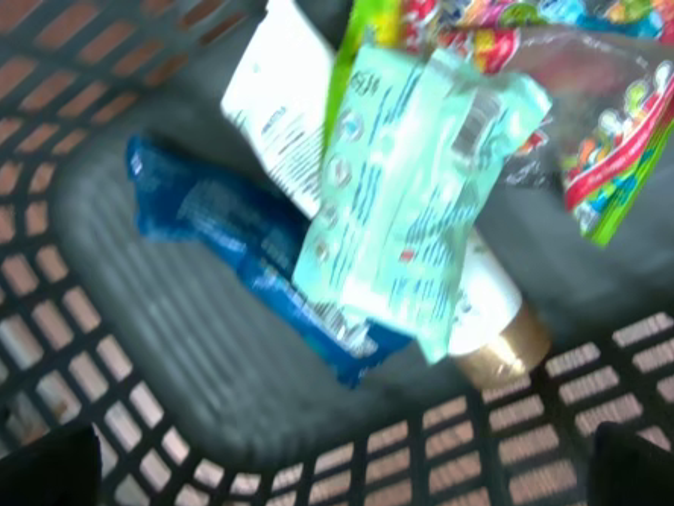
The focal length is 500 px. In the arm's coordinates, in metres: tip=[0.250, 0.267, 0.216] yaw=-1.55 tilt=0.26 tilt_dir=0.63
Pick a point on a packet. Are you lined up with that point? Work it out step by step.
Packet: pixel (436, 120)
Going straight down, the gripper lands at: (375, 289)
Gap right in the picture ~ 0.021 m
Gap up in the picture ~ 0.068 m
Picture right, in the arm's axes = (cos(yaw), sin(yaw)) = (cos(-1.55), sin(-1.55)) = (0.021, -1.000)
Picture up, in the arm's axes = (-sin(yaw), cos(yaw)) = (1.000, 0.021)
Move = gap right * picture right + gap up * picture up = 0.021 * (0.021, -1.000) + 0.068 * (1.000, 0.021) = (0.068, -0.020) m
New position = tip + move = (0.250, 0.267) + (0.068, -0.020) = (0.318, 0.247) m
Distance to move = sqrt(0.068**2 + (-0.020)**2) = 0.071 m
Lined up (within 0.02 m)? 0.071 >= 0.02, so no
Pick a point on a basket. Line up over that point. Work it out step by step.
Basket: pixel (38, 324)
Going straight down, the gripper lands at: (375, 289)
Gap right in the picture ~ -0.185 m
Gap up in the picture ~ -0.037 m
Picture right, in the arm's axes = (cos(yaw), sin(yaw)) = (cos(-1.55), sin(-1.55)) = (0.021, -1.000)
Picture up, in the arm's axes = (-sin(yaw), cos(yaw)) = (1.000, 0.021)
Move = gap right * picture right + gap up * picture up = -0.185 * (0.021, -1.000) + (-0.037) * (1.000, 0.021) = (-0.041, 0.184) m
New position = tip + move = (0.250, 0.267) + (-0.041, 0.184) = (0.209, 0.451) m
Distance to move = sqrt((-0.041)**2 + 0.184**2) = 0.189 m
Already lined up (within 0.02 m)? 0.189 >= 0.02, so no
